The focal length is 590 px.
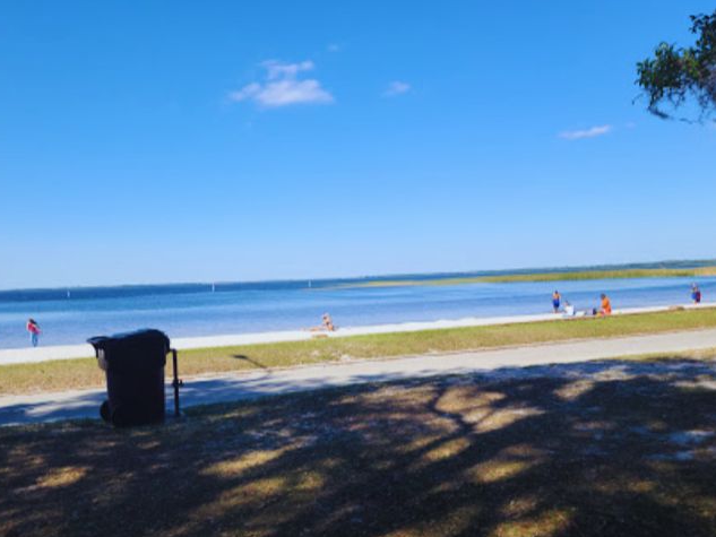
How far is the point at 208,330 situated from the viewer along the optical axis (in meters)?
42.1

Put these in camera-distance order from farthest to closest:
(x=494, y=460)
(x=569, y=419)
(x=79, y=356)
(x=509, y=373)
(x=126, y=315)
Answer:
(x=126, y=315) > (x=79, y=356) > (x=509, y=373) > (x=569, y=419) > (x=494, y=460)

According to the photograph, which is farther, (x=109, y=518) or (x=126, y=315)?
(x=126, y=315)

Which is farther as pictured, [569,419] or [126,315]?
[126,315]

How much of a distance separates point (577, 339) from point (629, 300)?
135 ft

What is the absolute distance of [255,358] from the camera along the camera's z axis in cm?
1719

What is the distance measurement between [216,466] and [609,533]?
4.13 m

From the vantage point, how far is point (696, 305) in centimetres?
3375

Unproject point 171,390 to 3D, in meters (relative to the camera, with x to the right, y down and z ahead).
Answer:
(-4.25, 2.78, 13.28)

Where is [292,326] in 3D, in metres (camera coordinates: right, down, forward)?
(-4.91, 4.32, 43.72)

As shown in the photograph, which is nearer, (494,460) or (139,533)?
(139,533)

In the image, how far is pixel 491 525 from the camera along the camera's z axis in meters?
4.39

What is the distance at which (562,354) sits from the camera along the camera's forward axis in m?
16.3

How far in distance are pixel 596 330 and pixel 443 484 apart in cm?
1732

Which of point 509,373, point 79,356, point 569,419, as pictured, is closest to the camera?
point 569,419

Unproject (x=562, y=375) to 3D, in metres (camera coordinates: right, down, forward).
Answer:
(3.85, 2.03, 11.08)

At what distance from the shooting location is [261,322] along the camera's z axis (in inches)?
1923

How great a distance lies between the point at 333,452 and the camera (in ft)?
22.1

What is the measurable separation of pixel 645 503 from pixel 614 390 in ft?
16.3

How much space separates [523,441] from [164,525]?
390cm

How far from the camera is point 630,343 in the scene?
1809cm

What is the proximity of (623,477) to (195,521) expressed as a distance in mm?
3738

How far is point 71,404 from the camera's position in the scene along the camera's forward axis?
1202 centimetres
